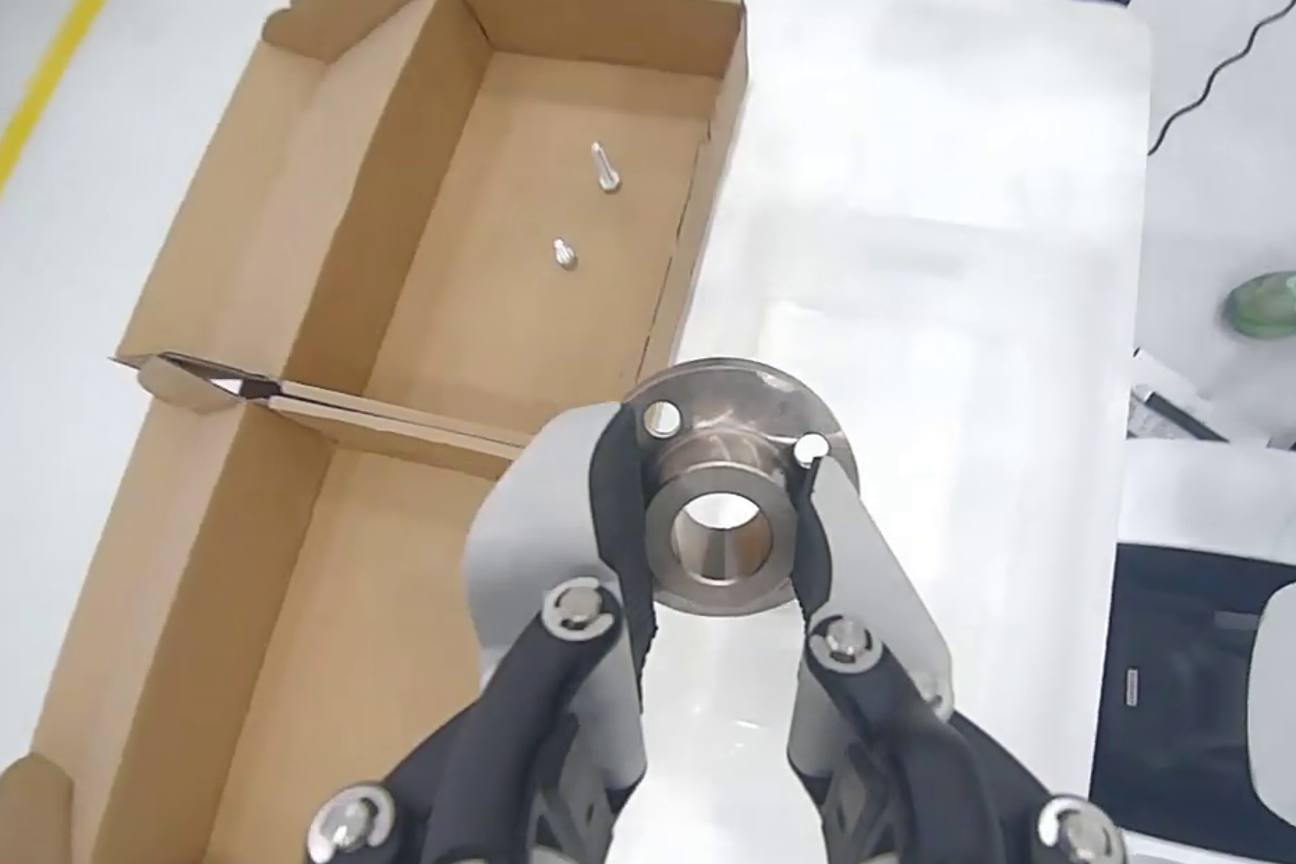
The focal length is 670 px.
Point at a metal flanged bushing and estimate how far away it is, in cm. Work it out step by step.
Location: (730, 435)
Edges: (734, 358), (762, 609)
Size in pixels = sqrt((762 - 734)**2 + (609 - 358)**2) = 253 px
Physical size ~ 5.2 cm
Distance = focal length * physical size / size in pixels = 670 * 5.2 / 253 = 13.8 cm
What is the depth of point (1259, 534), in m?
0.719
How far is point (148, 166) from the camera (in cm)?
137.4
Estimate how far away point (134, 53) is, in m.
1.450
